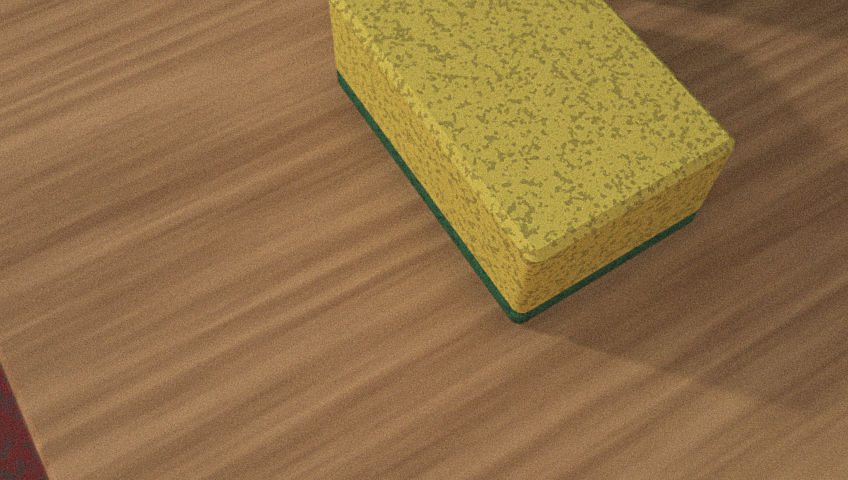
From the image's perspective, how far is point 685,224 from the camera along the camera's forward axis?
0.804 feet

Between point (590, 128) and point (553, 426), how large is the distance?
0.233 feet

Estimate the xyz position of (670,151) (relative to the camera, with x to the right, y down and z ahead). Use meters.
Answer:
(0.056, -0.020, 0.213)

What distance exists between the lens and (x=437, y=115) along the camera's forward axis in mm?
216

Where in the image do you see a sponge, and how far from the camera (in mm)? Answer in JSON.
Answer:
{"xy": [531, 133], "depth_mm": 214}

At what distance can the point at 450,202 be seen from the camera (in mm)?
229

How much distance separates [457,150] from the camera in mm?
212

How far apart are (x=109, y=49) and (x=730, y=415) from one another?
199 millimetres

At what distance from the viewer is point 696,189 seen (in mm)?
225

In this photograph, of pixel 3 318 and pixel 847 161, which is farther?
pixel 847 161

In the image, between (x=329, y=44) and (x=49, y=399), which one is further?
(x=329, y=44)

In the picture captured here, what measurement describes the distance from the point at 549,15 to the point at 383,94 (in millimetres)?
46

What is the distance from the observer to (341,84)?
0.866 ft

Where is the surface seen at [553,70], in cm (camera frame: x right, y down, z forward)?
(3.1, -4.1, 22.3)

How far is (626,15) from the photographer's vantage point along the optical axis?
281 millimetres

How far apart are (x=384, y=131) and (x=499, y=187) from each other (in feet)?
0.17

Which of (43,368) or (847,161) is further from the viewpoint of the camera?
(847,161)

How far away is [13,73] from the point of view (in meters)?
0.27
